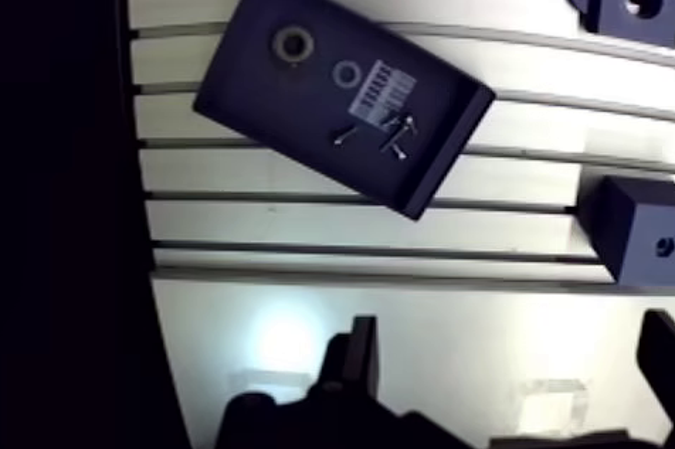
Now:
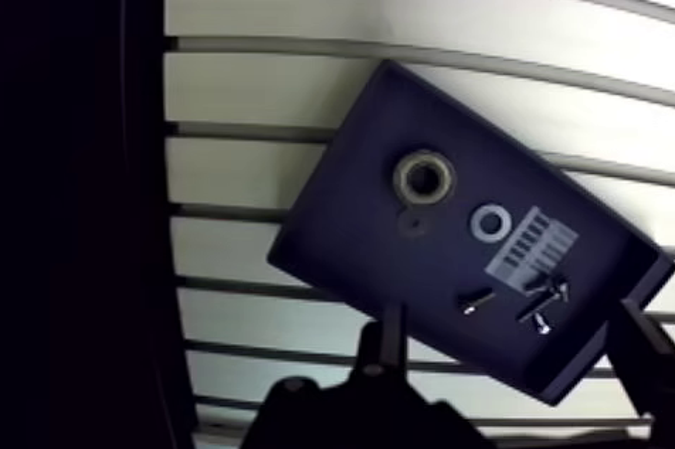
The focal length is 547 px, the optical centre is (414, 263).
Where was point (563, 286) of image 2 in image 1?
[409, 119]
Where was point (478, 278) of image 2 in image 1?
[344, 117]
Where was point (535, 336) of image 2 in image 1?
[396, 162]
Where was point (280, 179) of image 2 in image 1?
[204, 59]
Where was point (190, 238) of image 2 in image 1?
[148, 111]
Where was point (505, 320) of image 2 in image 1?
[370, 151]
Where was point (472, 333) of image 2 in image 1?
[346, 163]
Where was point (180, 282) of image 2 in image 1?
[141, 145]
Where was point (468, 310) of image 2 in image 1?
[336, 143]
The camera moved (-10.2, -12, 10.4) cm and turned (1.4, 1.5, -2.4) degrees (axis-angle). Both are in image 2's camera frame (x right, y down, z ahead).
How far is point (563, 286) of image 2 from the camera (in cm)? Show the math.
Same point in image 1: (409, 119)
Lens distortion: small
With the camera's turn undone = (409, 119) rotated by (-1.4, -1.5, 2.4) degrees = (400, 133)
Disparity in x = 400 - 563 = -163 px
Pixels from centre = 400 - 414 = -14 px
Depth = (focal length · move right - pixels from centre · move ahead) / disparity = (547 · (-10.2) - (-14) · 10.4) / (-163) = (-5579.4 - (-145.6)) / (-163) = -5433.8 / (-163) = 33.3 cm
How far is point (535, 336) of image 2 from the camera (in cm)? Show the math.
Same point in image 1: (396, 162)
Lens distortion: small
With the camera's turn undone = (396, 162) rotated by (-1.4, -1.5, 2.4) degrees = (386, 175)
Disparity in y = 175 - 336 = -161 px
Pixels from centre = 175 - 263 = -88 px
Depth = (focal length · move down - pixels from centre · move ahead) / disparity = (547 · (-12) - (-88) · 10.4) / (-161) = (-6564 - (-915.2)) / (-161) = -5648.8 / (-161) = 35.1 cm
